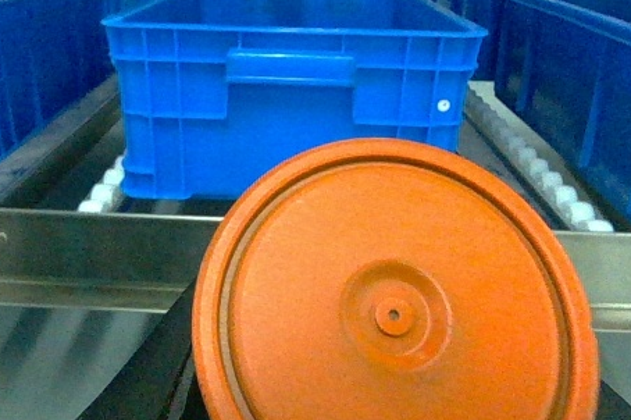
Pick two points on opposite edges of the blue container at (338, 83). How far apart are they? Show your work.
True size ≈ 28.8 cm
Endpoints: (122, 90), (468, 80)
Size in pixels = √((468 - 122)² + (90 - 80)²) = 346 px
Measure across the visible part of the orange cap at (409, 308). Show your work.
True size ≈ 4.7 cm
Endpoints: (195, 308), (588, 308)
Size in pixels = 588 - 195 = 393 px
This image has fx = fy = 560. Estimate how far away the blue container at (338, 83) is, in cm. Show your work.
Depth = focal length · true size / size in pixels = 560 · 28.8 / 346 = 46.6 cm
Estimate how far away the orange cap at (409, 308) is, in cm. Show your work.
Depth = focal length · true size / size in pixels = 560 · 4.7 / 393 = 6.7 cm
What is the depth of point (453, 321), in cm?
6.6
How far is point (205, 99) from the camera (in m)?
0.47
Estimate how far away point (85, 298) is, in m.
0.49
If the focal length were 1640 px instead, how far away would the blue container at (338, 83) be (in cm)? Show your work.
Depth = focal length · true size / size in pixels = 1640 · 28.8 / 346 = 136.5 cm
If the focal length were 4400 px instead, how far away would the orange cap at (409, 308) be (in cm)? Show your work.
Depth = focal length · true size / size in pixels = 4400 · 4.7 / 393 = 52.6 cm
